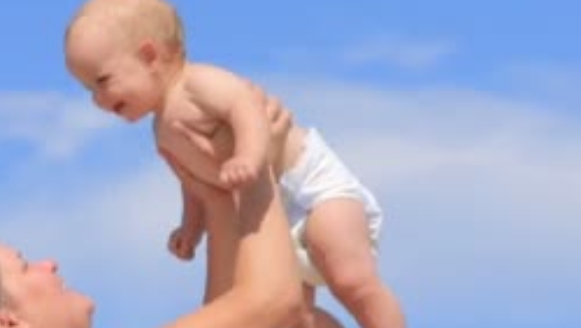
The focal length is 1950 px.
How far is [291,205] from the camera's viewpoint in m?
7.30

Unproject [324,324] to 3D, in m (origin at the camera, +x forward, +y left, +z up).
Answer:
(7.39, -0.13, -0.61)

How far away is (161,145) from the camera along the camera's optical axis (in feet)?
22.6

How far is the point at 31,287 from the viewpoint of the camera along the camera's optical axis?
6.47 metres

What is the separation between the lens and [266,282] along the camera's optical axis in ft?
20.7

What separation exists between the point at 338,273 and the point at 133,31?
48.2 inches

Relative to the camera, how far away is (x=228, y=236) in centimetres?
693

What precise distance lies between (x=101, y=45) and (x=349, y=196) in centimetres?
115

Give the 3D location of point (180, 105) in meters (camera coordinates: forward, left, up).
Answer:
(6.71, 0.38, 0.20)

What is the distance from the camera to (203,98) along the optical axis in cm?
665

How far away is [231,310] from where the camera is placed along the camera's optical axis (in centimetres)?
629

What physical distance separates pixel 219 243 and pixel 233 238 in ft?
0.29

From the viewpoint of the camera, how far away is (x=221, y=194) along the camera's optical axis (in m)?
6.89

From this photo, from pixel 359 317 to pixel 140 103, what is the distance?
4.06 feet

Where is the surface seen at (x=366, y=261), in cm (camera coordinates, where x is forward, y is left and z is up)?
(724, -28, -36)

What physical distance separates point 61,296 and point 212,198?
27.8 inches

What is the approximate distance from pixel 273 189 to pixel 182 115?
1.47 feet

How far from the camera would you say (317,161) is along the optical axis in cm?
726
